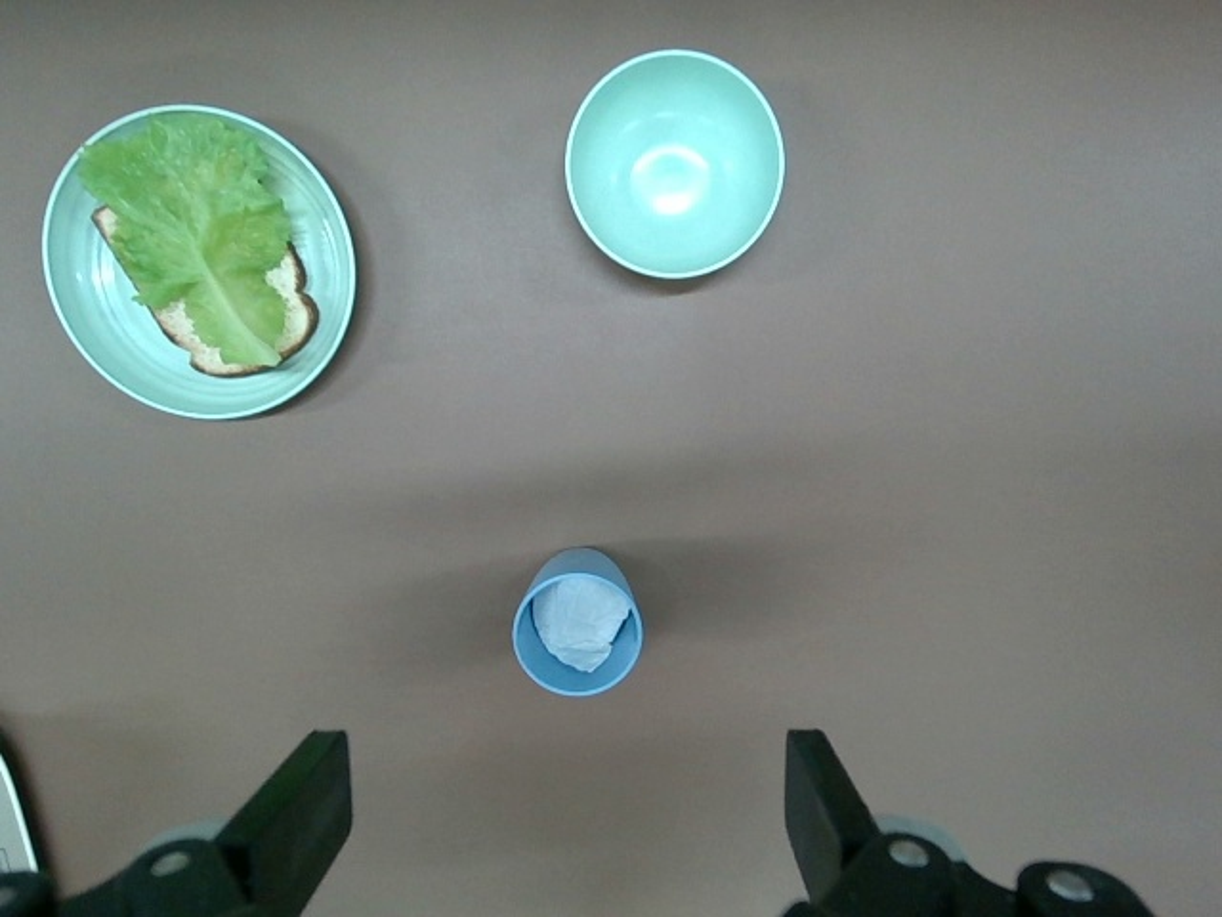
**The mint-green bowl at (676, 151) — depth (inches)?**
I'd say 19.1 in.

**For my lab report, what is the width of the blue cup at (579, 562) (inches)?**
That'd be about 3.3 in.

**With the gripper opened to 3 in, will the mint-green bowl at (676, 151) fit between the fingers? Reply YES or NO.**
NO

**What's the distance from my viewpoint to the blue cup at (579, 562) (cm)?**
The depth is 50.4 cm.

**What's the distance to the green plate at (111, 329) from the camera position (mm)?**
I'd say 497 mm.

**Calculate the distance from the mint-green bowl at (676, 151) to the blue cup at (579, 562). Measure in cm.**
Roughly 28.1 cm in a straight line.

